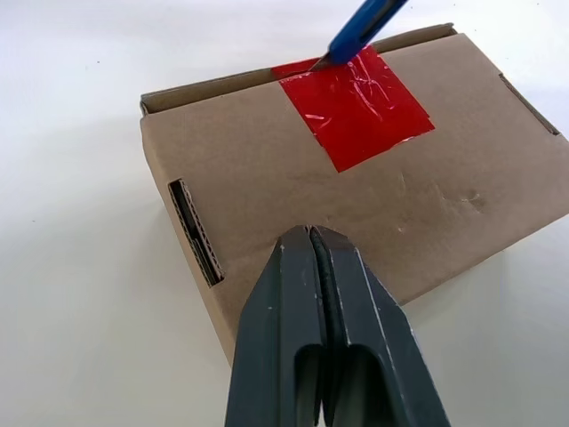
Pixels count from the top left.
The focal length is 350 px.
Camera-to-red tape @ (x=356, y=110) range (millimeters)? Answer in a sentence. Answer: Relative to the camera, the red tape @ (x=356, y=110) sits at a depth of 125 mm.
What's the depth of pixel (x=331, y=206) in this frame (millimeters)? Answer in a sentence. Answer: From the viewpoint of this photo, pixel (x=331, y=206) is 108 mm away.
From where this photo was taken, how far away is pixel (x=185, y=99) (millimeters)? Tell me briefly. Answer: Along the camera's viewing axis, pixel (x=185, y=99) is 116 mm out.
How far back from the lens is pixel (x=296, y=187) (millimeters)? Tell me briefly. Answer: Measured from the camera, pixel (x=296, y=187) is 108 mm away.
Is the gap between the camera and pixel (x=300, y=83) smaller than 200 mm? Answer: Yes.
